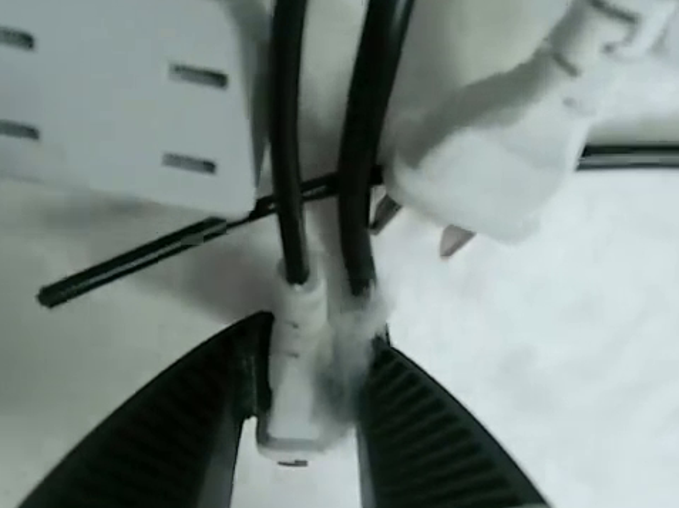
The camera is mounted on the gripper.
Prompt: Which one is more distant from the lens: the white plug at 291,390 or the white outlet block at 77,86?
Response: The white plug

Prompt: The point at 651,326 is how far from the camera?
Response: 0.121 m

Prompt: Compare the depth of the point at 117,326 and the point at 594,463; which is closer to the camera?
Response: The point at 117,326

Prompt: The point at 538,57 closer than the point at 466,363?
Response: Yes

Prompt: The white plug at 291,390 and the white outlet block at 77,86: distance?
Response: 0.062 m

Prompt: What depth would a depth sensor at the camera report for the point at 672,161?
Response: 0.094 m

